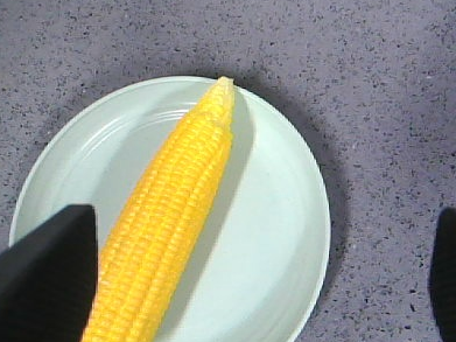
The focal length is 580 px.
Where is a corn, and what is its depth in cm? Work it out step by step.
Position in the image: (146, 251)
Edge pixels: (117, 222), (190, 254)
Span in pixels = √((190 − 117)² + (254 − 222)²) = 80 px
Actual span ≈ 4.6 cm
Distance from the camera = focal length × actual span ÷ span in pixels = 580 × 4.6 ÷ 80 = 33.4 cm
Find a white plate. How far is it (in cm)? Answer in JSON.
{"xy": [244, 298], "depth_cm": 34.4}
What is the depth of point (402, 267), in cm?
34.7
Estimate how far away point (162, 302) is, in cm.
31.4
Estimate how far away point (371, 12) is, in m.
0.415
